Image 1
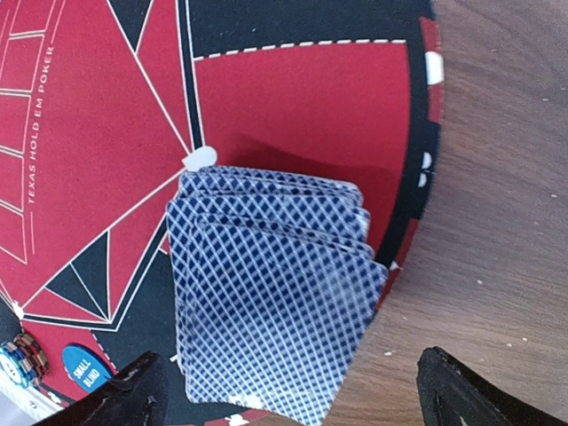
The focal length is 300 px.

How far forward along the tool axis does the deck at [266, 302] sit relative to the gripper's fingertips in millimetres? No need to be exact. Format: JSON {"answer_mm": 15}
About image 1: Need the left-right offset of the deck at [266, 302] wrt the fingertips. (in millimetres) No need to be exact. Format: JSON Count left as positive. {"left_mm": 9}
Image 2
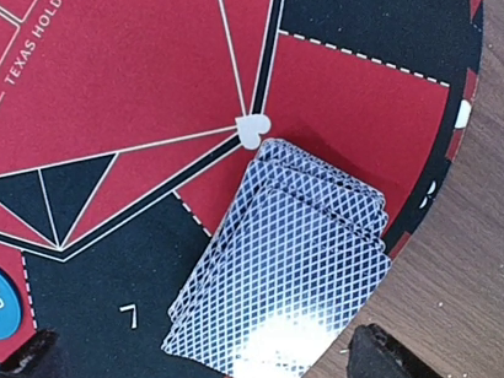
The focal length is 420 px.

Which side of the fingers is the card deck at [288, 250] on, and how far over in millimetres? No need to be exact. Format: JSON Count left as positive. {"left_mm": -33}
